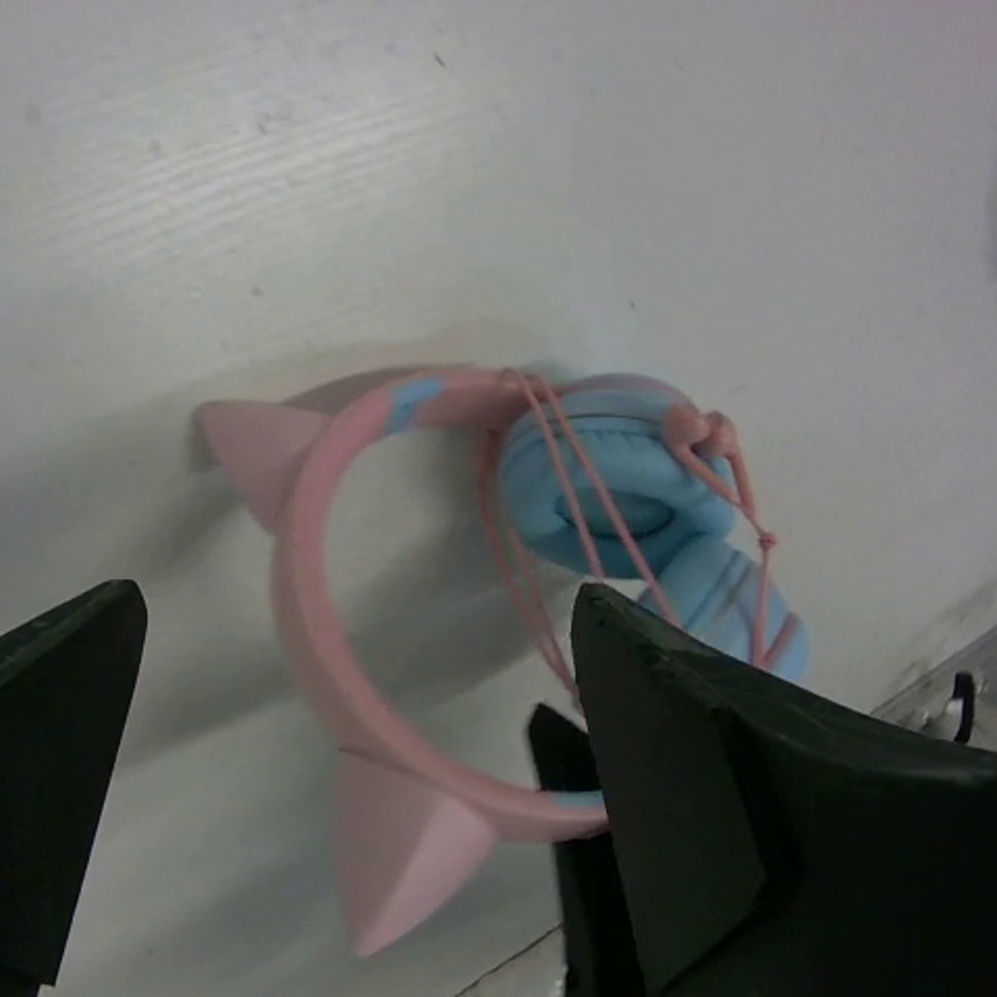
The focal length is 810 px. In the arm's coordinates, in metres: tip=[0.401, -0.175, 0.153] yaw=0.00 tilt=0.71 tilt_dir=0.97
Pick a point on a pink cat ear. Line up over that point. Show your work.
Pink cat ear: pixel (410, 842)
Going straight down, the gripper lands at: (176, 429)
Error right in the image ~ 0.025 m
Error up in the image ~ -0.086 m
Image right, in the arm's axes = (cos(yaw), sin(yaw)) = (cos(0.00), sin(0.00)) = (1.000, 0.000)
Image up, in the arm's axes = (-sin(yaw), cos(yaw)) = (0.000, 1.000)
Move = error right * image right + error up * image up = 0.025 * (1.000, 0.000) + (-0.086) * (0.000, 1.000) = (0.025, -0.086) m
Target = tip + move = (0.401, -0.175) + (0.025, -0.086) = (0.426, -0.261) m
Distance to move = sqrt(0.025**2 + (-0.086)**2) = 0.090 m
Lined up before moving (within 0.02 m)? 0.090 >= 0.02, so no
